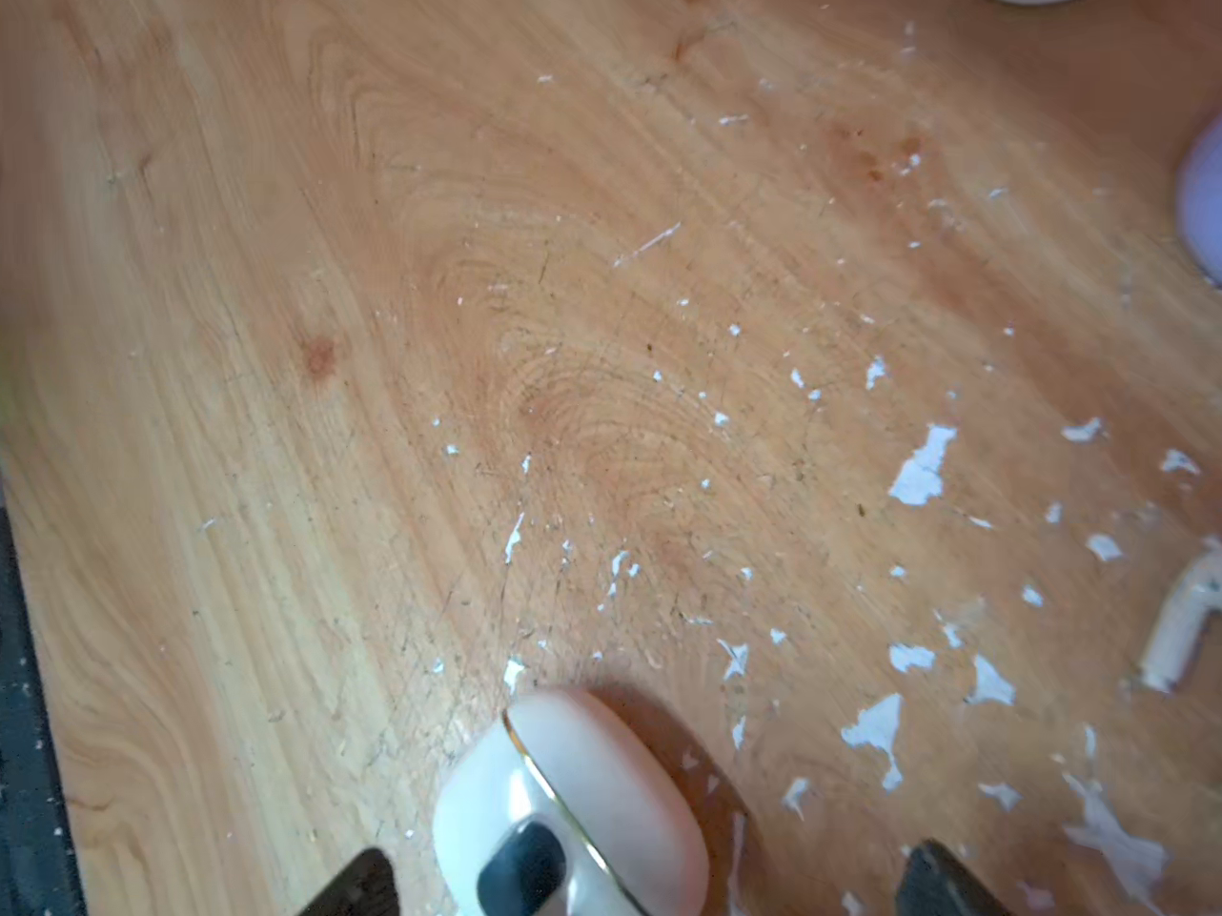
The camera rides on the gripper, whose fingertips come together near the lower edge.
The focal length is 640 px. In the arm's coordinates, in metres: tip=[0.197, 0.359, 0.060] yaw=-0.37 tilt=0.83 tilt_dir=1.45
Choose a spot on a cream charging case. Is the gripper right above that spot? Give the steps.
Cream charging case: at (569, 861)
Spot straight below the gripper: (681, 852)
Gap right in the picture ≈ -0.020 m
Gap up in the picture ≈ -0.001 m
Picture right, in the arm's axes = (cos(yaw), sin(yaw)) = (cos(-0.37), sin(-0.37)) = (0.932, -0.362)
Picture up, in the arm's axes = (-sin(yaw), cos(yaw)) = (0.362, 0.932)
Move = gap right * picture right + gap up * picture up = -0.020 * (0.932, -0.362) + (-0.001) * (0.362, 0.932) = (-0.019, 0.006) m
New position = tip + move = (0.197, 0.359) + (-0.019, 0.006) = (0.178, 0.365) m
Distance to move = sqrt((-0.019)^2 + 0.006^2) = 0.01992 m
Lined up (within 0.02 m)? 0.01992 < 0.02, so yes
